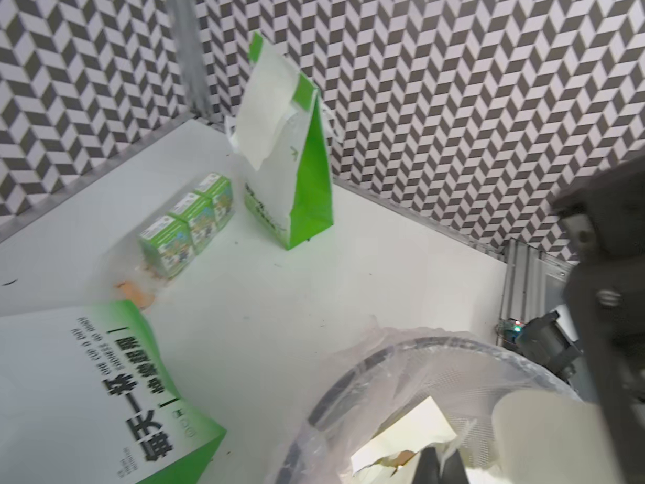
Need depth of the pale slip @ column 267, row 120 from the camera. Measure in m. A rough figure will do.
0.50 meters

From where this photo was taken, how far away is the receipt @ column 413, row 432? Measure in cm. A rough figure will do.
31 centimeters

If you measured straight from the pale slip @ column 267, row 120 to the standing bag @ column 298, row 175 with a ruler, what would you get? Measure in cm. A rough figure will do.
8 centimeters

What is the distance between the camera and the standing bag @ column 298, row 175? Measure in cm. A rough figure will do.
53 centimeters

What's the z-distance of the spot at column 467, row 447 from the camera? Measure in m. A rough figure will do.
0.30 meters

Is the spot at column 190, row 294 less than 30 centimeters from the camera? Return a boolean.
false

